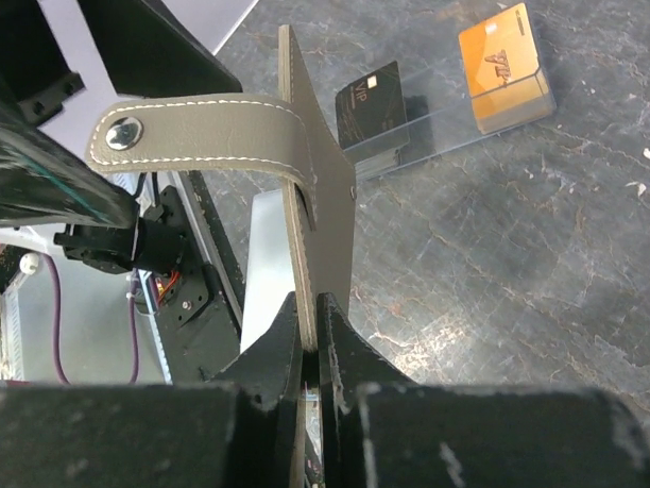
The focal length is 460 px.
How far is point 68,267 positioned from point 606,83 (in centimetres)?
78.7

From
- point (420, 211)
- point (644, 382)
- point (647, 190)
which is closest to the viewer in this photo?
point (644, 382)

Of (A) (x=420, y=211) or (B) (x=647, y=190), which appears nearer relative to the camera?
(B) (x=647, y=190)

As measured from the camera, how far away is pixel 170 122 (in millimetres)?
116

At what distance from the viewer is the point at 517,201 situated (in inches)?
14.12

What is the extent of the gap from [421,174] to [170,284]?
342 mm

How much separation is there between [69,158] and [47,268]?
79.5 centimetres

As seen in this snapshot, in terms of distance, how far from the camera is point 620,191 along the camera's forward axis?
319mm

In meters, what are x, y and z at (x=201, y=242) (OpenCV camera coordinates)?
(-0.153, -0.001, 0.566)

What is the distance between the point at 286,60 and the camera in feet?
0.444

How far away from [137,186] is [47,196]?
20.30 inches

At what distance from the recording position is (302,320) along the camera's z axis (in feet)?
0.373

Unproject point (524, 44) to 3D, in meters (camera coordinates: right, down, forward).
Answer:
(0.153, -0.153, 0.354)

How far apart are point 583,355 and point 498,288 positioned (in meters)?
0.072

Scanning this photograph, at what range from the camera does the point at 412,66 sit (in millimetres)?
449

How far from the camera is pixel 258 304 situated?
19.4cm

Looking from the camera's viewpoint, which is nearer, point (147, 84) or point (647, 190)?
point (147, 84)

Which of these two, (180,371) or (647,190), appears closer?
(647,190)

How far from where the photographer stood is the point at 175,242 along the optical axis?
565mm

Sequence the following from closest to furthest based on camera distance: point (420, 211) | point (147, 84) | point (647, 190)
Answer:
point (147, 84), point (647, 190), point (420, 211)

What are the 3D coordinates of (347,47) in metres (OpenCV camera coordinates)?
(0.025, -0.217, 0.507)

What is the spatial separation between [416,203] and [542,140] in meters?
0.111

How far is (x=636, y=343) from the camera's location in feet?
0.962
